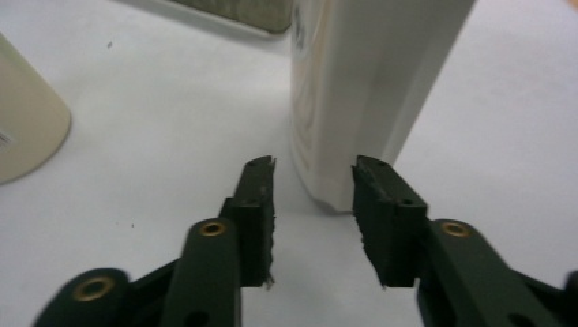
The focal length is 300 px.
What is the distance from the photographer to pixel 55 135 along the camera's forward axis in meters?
0.190

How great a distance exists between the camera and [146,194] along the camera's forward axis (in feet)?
0.580

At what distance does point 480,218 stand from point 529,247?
0.027m

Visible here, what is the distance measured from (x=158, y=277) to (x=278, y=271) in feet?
0.317

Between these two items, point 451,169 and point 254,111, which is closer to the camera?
point 451,169

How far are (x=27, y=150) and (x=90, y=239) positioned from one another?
69 mm

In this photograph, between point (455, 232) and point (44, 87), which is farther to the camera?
point (44, 87)

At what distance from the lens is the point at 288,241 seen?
161 millimetres

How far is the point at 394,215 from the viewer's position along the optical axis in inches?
2.84

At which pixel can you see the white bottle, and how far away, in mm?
(368, 87), 108 mm

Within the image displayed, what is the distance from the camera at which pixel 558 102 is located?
0.700ft

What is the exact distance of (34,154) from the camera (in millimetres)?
180

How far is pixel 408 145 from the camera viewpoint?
0.639 feet

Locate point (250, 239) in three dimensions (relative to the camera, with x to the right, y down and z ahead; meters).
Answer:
(-0.010, 0.019, 0.076)

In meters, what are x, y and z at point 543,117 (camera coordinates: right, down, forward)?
(0.179, -0.032, 0.206)

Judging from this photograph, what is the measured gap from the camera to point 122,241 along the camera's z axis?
0.530ft

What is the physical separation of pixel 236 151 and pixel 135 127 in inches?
2.96

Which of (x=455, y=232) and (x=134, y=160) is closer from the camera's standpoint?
(x=455, y=232)
